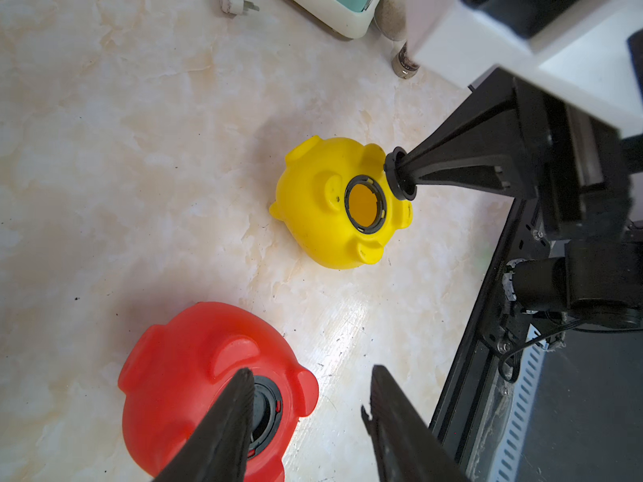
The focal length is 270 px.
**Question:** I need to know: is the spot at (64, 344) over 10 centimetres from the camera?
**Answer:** Yes.

